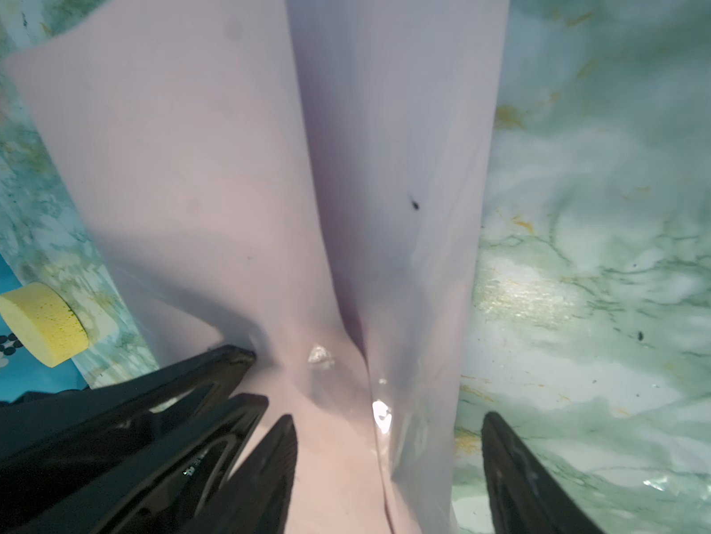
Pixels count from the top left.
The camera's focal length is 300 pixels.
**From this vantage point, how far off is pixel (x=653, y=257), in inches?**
About 4.2in

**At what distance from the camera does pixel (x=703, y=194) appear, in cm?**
About 9.3cm

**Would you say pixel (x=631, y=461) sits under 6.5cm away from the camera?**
No

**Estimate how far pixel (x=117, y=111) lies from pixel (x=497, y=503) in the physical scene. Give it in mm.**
About 150mm

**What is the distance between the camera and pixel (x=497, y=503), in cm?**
About 8.2cm

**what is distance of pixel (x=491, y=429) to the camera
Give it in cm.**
About 8.5cm

